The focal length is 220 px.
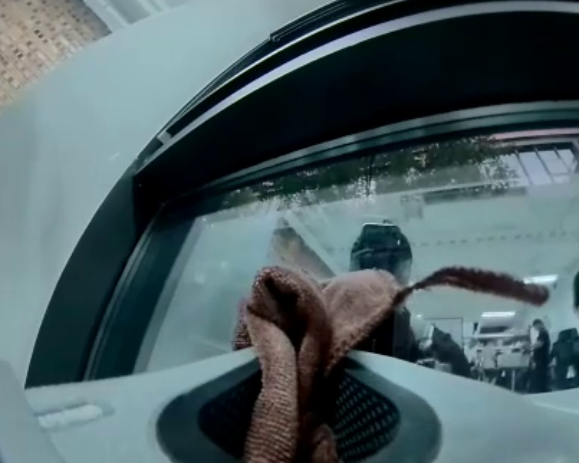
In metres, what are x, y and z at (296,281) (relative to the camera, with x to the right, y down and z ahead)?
(0.003, 0.020, 0.087)

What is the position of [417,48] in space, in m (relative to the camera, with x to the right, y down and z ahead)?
(0.095, -0.142, 0.122)

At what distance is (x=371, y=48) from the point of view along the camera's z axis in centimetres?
13.4

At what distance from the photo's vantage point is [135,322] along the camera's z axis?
35.0cm

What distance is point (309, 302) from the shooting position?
86 mm

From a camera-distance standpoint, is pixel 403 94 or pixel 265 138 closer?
pixel 403 94

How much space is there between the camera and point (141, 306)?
14.35 inches

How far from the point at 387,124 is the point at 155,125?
19.73 inches

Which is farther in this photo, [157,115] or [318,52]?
[157,115]

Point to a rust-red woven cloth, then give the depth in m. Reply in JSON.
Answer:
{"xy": [293, 342], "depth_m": 0.086}

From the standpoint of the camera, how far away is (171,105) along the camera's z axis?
47.8 cm

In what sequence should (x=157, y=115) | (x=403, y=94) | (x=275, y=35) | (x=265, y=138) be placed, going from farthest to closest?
(x=275, y=35)
(x=157, y=115)
(x=265, y=138)
(x=403, y=94)

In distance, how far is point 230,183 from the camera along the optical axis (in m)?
0.321

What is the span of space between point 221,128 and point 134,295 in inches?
13.52

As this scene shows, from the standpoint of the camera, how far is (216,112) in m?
0.230

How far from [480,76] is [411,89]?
60 mm

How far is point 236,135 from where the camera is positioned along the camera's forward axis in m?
0.248

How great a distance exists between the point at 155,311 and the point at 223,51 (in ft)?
2.670
